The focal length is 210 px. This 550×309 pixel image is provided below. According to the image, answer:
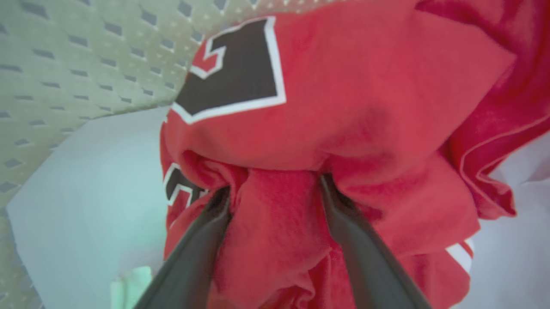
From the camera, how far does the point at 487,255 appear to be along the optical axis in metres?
0.117

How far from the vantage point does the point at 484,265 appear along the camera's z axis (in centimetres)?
11.7
